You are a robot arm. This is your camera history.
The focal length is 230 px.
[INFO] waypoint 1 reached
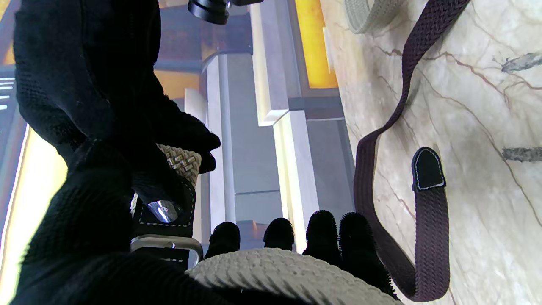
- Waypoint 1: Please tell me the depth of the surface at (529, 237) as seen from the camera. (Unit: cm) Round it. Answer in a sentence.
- The surface at (529, 237) sits 14 cm from the camera.
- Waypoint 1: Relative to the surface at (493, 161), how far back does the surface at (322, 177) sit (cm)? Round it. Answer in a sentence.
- The offset in depth of the surface at (322, 177) relative to the surface at (493, 161) is 28 cm.
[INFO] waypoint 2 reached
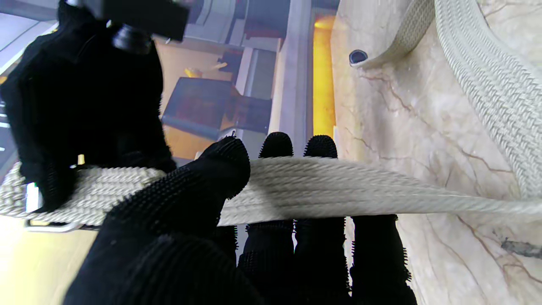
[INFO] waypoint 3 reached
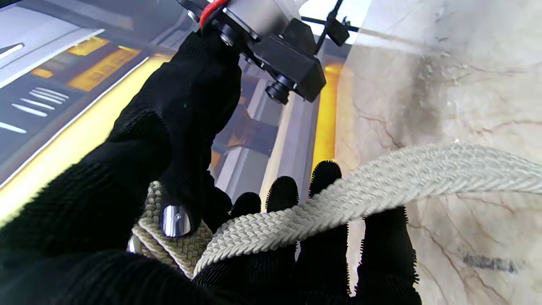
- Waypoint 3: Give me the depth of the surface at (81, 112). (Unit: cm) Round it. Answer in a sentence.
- The distance from the camera to the surface at (81, 112) comes out to 55 cm.
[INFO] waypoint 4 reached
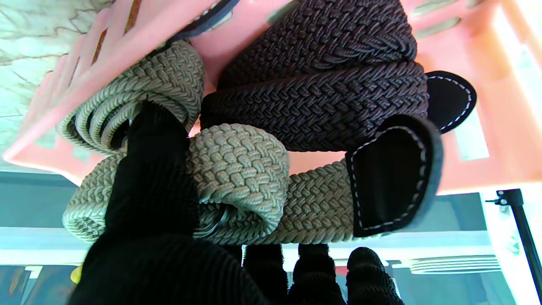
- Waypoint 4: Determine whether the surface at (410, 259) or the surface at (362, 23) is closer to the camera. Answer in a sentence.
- Depth-wise, of the surface at (410, 259) and the surface at (362, 23), the nearer is the surface at (362, 23).
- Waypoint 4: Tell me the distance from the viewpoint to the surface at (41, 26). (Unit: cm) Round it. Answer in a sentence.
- Measured from the camera, the surface at (41, 26) is 11 cm away.
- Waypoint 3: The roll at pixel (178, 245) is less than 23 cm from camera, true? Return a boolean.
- true
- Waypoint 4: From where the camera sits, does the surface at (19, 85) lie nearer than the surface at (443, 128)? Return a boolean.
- false
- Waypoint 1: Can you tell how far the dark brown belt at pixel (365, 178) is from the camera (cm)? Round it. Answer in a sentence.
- The depth of the dark brown belt at pixel (365, 178) is 37 cm.
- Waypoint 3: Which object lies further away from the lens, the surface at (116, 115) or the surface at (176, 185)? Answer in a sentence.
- For the surface at (116, 115) versus the surface at (176, 185), the deeper object is the surface at (116, 115).
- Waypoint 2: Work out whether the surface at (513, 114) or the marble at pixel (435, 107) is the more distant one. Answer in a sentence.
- In terms of distance to the camera, between the surface at (513, 114) and the marble at pixel (435, 107) the larger belongs to the marble at pixel (435, 107).
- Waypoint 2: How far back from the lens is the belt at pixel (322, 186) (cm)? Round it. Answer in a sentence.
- The camera sees the belt at pixel (322, 186) at a depth of 10 cm.
